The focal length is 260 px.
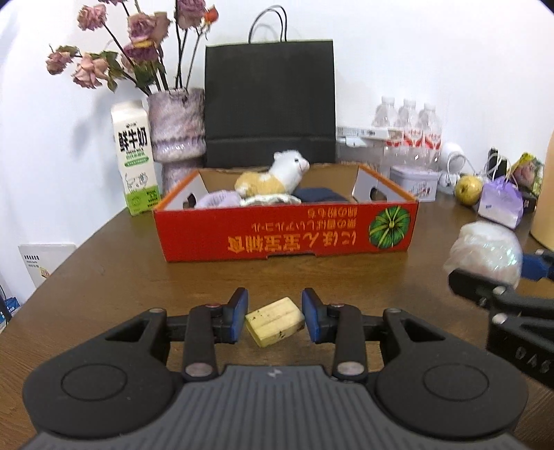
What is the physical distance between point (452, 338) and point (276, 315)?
0.093 m

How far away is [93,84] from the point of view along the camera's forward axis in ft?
1.042

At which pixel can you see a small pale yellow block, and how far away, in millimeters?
[275, 322], 133 millimeters

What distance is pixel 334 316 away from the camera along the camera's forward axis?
0.341ft

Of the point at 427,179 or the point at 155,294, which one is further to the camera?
the point at 427,179

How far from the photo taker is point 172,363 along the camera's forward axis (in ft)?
0.569

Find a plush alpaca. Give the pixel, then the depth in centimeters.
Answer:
(274,178), 42.7 centimeters

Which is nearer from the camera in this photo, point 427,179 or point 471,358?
point 471,358

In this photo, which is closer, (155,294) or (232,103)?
(155,294)

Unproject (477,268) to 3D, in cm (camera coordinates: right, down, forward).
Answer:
(12.7, 2.4, 12.5)

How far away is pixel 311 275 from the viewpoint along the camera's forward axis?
0.284 meters

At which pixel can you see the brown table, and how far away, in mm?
(104,277), 282 mm

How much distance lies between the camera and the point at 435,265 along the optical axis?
286 mm

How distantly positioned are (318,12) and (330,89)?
255mm

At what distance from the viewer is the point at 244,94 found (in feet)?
1.457

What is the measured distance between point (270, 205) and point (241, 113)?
272 millimetres

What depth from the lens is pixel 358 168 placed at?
19.45 inches

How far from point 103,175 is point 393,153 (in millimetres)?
775

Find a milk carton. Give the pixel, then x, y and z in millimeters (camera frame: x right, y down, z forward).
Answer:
(135,159), at (-278, -140, 445)

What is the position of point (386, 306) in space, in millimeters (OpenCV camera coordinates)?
(108, 74, 229)

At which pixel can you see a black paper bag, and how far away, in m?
(270, 104), 0.452 m

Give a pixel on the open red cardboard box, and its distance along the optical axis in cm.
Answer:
(284, 230), 29.8 cm

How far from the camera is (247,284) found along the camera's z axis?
274mm
